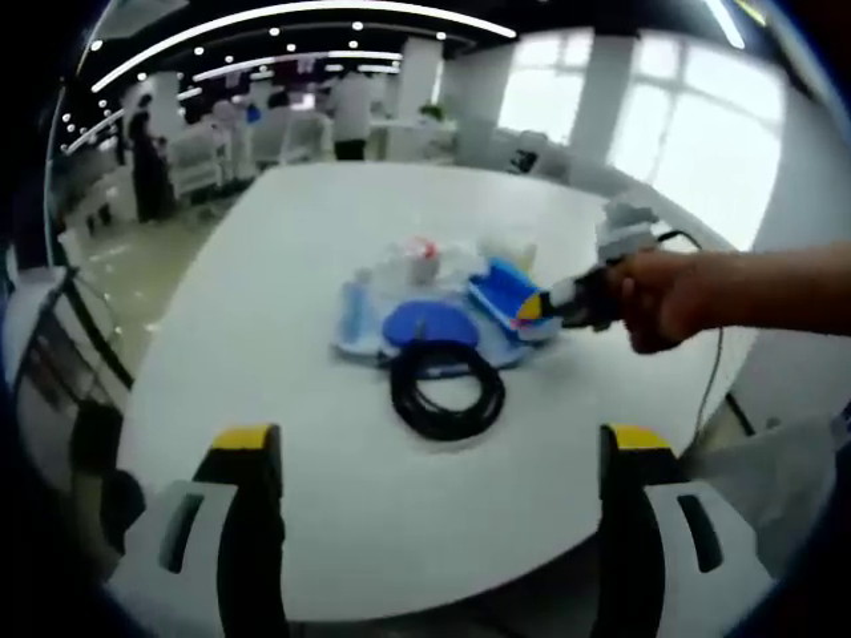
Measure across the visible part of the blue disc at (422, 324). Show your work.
Real size ≈ 10.5 cm
Edge pixels: (383, 324), (474, 324)
Size in pixels = 474 - 383 = 91 px
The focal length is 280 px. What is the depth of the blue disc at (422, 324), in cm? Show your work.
Distance = focal length * real size / size in pixels = 280 * 10.5 / 91 = 32.3 cm
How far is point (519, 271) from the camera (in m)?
0.357
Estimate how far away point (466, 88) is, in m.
3.922
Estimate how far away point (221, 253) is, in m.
0.386
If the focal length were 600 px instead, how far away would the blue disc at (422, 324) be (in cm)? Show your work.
Distance = focal length * real size / size in pixels = 600 * 10.5 / 91 = 69.2 cm
